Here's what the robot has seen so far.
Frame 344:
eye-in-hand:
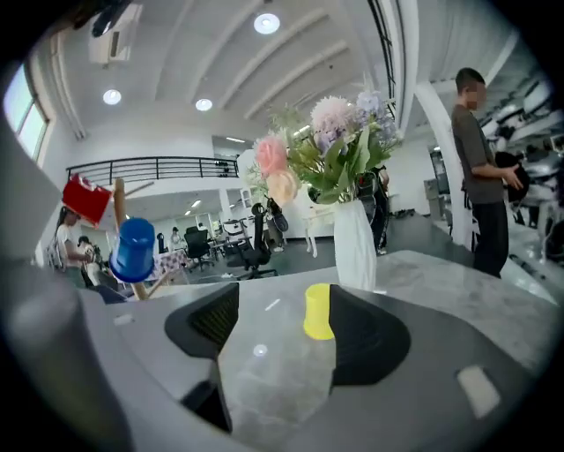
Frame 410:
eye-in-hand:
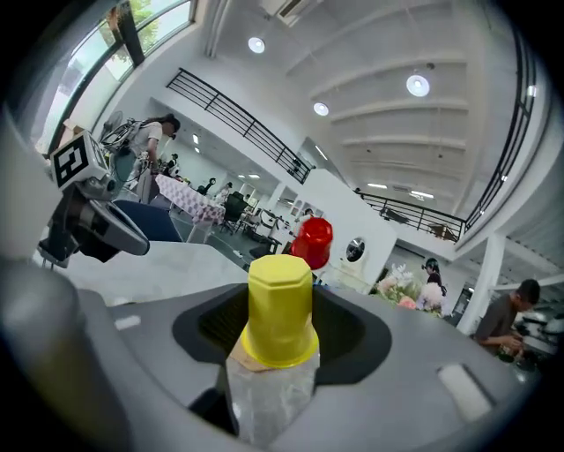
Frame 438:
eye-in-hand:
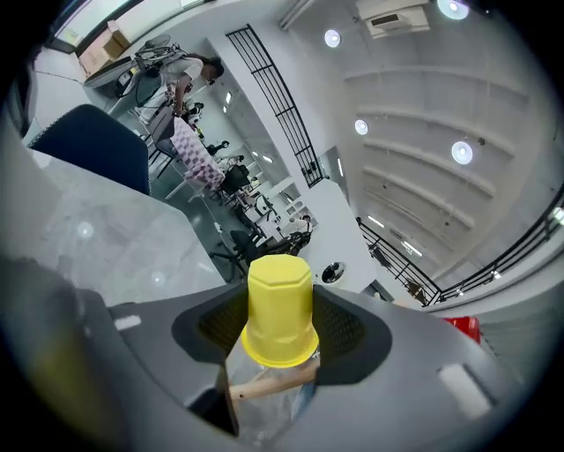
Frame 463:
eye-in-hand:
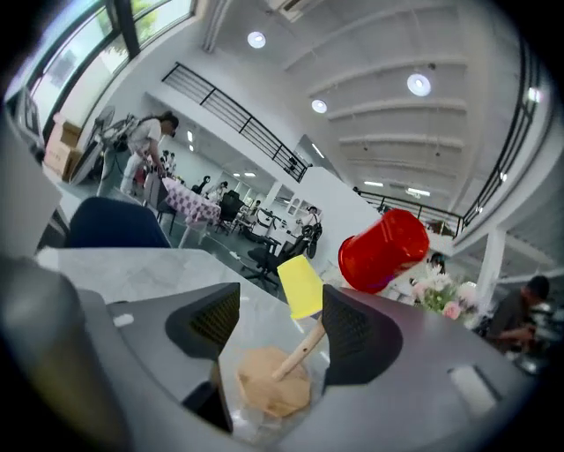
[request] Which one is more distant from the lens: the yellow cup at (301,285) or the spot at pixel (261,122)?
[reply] The spot at pixel (261,122)
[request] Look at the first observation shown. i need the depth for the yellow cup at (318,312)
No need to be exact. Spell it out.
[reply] Eighteen centimetres
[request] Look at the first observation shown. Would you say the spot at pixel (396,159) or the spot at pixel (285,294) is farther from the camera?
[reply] The spot at pixel (396,159)
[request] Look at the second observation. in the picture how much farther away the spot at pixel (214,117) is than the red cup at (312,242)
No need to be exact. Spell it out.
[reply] Three hundred three centimetres
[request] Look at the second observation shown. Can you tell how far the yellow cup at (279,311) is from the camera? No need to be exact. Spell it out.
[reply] Ten centimetres
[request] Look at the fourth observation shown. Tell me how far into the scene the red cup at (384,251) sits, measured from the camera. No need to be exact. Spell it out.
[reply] Nine centimetres
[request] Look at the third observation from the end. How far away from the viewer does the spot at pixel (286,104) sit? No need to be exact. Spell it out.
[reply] Four hundred twenty-six centimetres
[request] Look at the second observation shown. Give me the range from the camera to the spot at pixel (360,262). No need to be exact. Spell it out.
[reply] Two hundred sixty-eight centimetres
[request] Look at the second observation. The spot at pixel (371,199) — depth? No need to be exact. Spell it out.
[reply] Five hundred sixteen centimetres
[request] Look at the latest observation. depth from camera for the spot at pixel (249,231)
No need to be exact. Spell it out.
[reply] Four hundred ten centimetres
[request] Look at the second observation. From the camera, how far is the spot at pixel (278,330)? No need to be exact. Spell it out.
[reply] Ten centimetres
